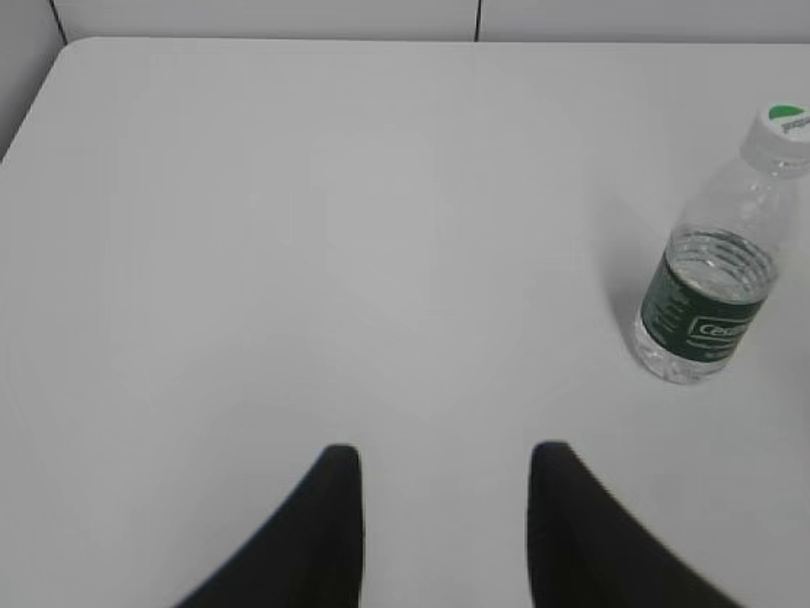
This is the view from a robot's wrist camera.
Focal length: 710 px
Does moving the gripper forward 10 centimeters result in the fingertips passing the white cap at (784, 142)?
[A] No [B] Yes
A
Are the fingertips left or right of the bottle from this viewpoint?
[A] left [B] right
A
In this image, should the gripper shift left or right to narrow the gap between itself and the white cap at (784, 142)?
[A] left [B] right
B
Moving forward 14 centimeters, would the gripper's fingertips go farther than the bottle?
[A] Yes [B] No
B
